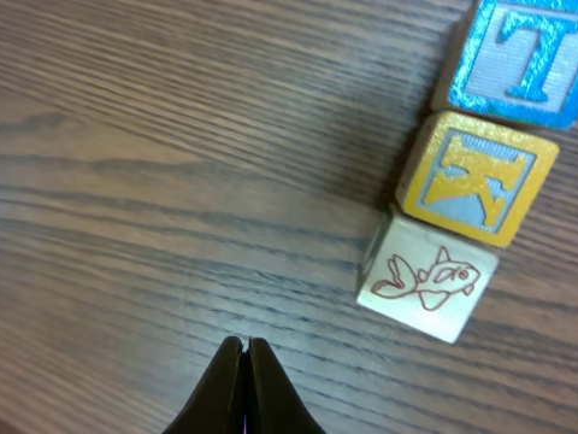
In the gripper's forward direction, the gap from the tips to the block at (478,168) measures 27mm.
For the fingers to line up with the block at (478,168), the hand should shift 62mm to the right.
